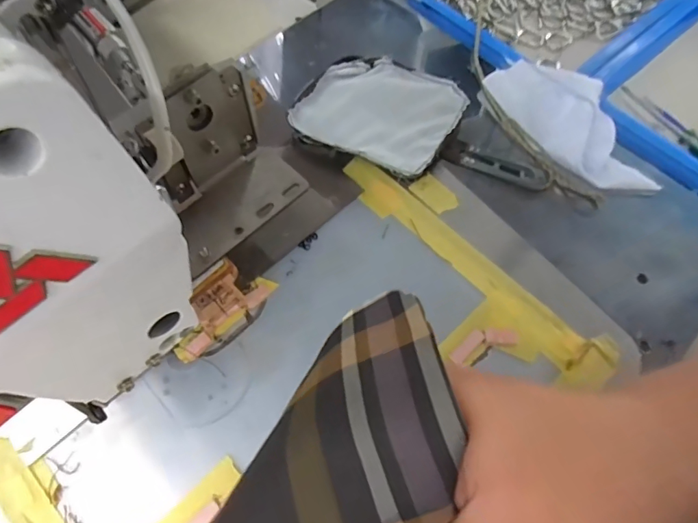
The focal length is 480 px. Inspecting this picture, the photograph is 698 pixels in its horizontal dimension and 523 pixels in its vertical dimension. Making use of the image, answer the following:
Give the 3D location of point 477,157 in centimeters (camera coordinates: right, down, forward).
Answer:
(11.1, -9.0, 41.9)

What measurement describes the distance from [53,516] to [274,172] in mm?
272

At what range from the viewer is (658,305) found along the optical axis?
14.21 inches

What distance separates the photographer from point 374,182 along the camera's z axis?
40.4 centimetres

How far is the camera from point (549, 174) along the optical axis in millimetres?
410

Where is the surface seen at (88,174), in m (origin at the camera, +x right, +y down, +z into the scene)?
(-0.076, -0.025, 0.137)

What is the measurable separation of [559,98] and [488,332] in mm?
225

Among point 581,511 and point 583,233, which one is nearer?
point 581,511

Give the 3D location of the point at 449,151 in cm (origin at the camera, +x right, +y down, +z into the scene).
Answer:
(8.7, -9.7, 42.2)

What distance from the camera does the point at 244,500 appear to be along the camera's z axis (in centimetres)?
17.5

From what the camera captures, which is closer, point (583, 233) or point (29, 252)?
point (29, 252)

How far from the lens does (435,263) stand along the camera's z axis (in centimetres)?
37.3

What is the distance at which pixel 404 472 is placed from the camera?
15.1 cm

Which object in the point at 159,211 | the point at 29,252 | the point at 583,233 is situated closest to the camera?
the point at 29,252

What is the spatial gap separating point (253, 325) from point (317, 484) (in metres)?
0.205

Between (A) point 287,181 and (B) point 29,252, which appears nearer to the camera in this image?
(B) point 29,252

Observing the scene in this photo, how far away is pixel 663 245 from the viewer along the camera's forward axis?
38.8 cm

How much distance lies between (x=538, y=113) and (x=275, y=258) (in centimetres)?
26.2

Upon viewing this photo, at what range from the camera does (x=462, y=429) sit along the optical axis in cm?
14.7

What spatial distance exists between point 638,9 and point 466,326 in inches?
16.66

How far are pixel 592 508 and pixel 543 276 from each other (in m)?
0.245

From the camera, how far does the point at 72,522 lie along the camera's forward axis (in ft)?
0.956

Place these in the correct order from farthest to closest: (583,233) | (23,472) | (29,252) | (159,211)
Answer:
(583,233), (23,472), (159,211), (29,252)
